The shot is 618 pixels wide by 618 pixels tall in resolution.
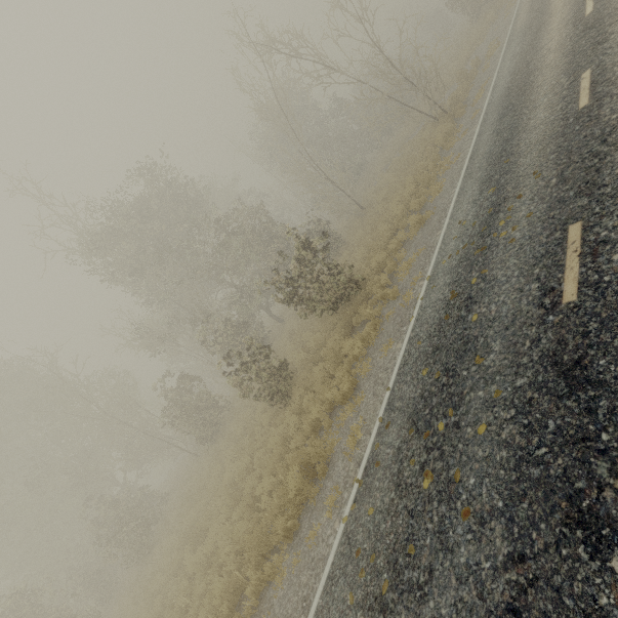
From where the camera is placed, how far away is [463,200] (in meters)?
9.05

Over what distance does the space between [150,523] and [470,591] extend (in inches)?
882

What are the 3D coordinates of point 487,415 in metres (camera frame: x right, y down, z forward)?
(2.38, 1.42, 4.37)

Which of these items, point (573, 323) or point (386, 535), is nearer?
point (573, 323)

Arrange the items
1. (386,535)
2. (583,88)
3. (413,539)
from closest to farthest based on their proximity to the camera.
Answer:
(413,539), (386,535), (583,88)

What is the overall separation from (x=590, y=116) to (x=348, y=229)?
17.5m

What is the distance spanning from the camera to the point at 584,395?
11.3 ft

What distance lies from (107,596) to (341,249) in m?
25.1

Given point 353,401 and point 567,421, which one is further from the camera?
point 353,401

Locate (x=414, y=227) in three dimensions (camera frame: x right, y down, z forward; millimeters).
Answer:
(3826, -2983, 11721)

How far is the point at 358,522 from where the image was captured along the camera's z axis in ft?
18.2

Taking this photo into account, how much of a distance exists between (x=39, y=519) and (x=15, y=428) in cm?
656

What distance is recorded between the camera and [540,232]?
5.45m

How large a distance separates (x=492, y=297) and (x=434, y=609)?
4375 mm

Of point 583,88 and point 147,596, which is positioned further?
point 147,596

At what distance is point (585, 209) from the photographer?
4846 mm

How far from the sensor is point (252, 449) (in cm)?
1253

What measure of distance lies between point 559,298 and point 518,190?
11.6ft

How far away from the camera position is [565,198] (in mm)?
5371

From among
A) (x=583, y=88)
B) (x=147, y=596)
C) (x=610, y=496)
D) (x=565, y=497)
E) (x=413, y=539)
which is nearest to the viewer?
(x=610, y=496)

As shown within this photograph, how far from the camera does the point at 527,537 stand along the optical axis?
3202 mm

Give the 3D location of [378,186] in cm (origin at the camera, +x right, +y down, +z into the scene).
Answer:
(471, -832, 2181)
